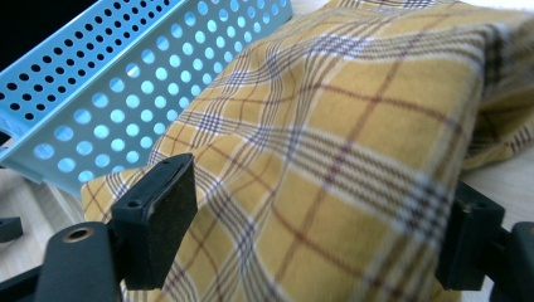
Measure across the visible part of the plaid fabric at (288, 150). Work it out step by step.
Real span ≈ 20.2 cm
Edges: (153, 150), (519, 150)
Span in pixels = 519 − 153 = 366 px
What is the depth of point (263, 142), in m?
0.115
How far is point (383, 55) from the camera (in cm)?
6.1
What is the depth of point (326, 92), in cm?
6.5
